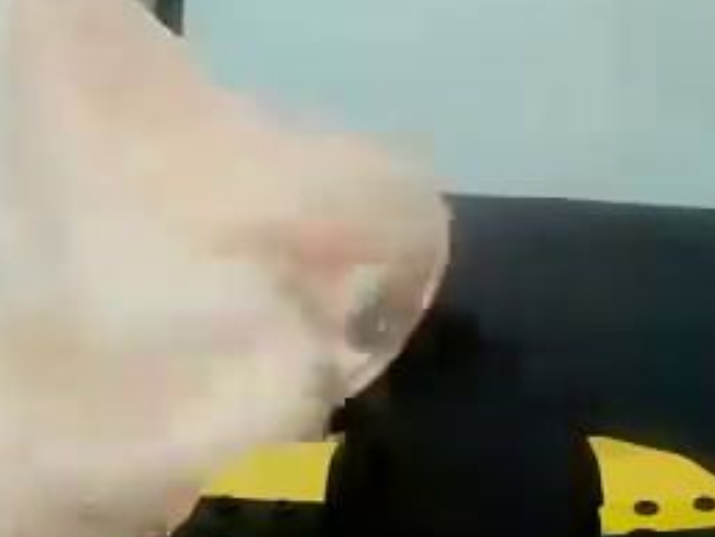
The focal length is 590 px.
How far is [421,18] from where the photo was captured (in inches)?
28.44

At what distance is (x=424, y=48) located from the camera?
2.404 feet

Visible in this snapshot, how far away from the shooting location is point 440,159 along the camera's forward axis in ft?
2.49

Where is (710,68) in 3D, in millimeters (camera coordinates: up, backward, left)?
(194, -483, -348)

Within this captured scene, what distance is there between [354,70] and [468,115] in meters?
0.21

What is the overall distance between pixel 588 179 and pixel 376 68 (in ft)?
1.15

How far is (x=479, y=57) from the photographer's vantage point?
2.214 ft

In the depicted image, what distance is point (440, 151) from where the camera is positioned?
0.76 meters

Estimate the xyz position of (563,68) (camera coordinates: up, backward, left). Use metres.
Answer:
(0.223, -0.601, -0.228)

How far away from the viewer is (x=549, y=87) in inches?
24.44

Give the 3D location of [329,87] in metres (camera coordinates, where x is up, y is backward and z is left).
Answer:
(0.275, -0.877, 0.048)

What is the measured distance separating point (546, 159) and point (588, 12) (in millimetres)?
179

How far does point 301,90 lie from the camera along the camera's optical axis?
3.035ft

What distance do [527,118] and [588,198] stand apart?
12.1 cm

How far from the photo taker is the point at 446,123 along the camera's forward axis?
0.74 m

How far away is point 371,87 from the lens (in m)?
0.81
